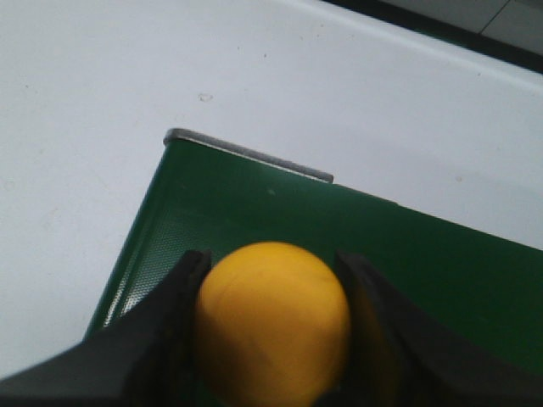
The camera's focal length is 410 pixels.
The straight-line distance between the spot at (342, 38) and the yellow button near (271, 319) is 26.9 centimeters.
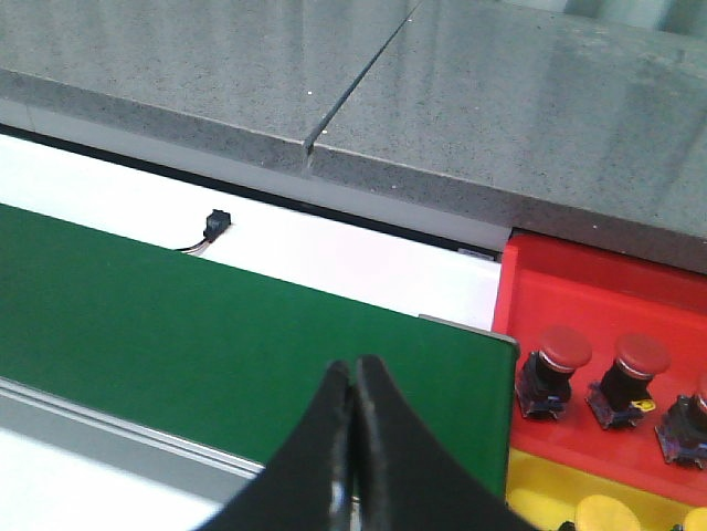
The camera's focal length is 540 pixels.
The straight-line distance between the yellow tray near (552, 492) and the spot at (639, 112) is 51.2 centimeters.
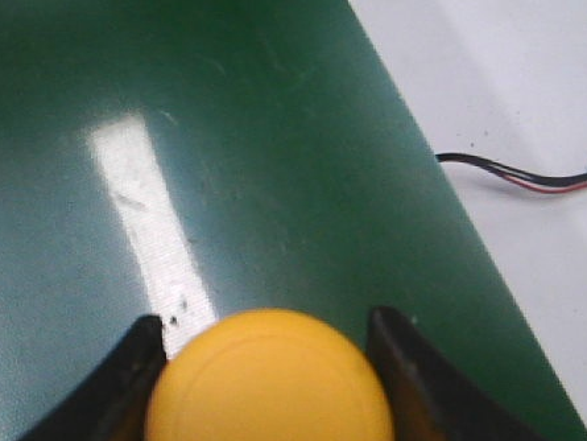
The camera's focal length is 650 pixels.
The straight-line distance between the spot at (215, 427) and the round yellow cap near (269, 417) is 0.8 centimeters.
